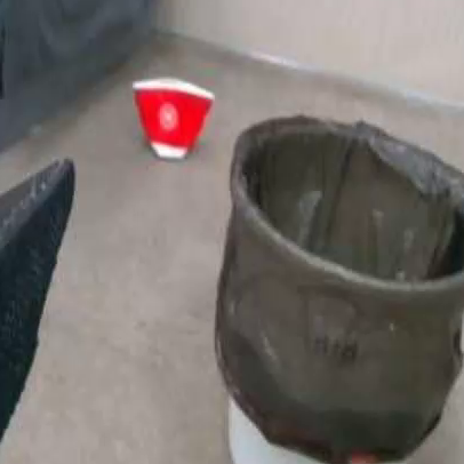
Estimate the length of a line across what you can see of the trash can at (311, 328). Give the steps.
Physical size ≈ 22.9 cm
Endpoints: (216, 318), (460, 344)
Apparent size = √((460 - 216)² + (344 - 318)²) = 245 px
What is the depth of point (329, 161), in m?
0.650
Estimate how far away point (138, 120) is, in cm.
122.8
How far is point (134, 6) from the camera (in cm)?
136.0
